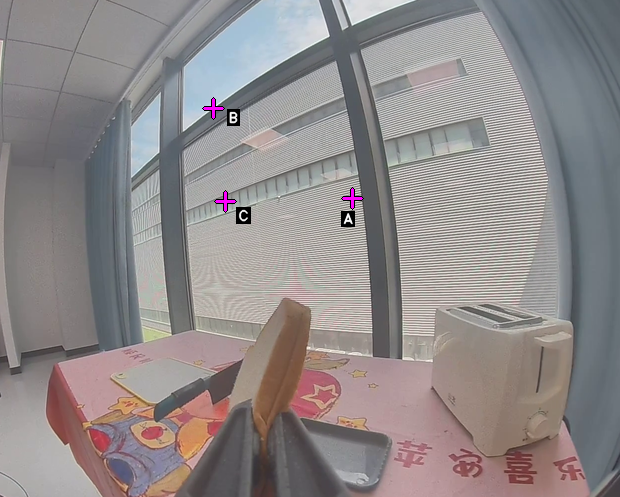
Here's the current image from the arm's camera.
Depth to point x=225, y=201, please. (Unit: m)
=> 1.535
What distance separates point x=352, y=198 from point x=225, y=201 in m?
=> 0.831
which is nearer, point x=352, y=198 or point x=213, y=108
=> point x=352, y=198
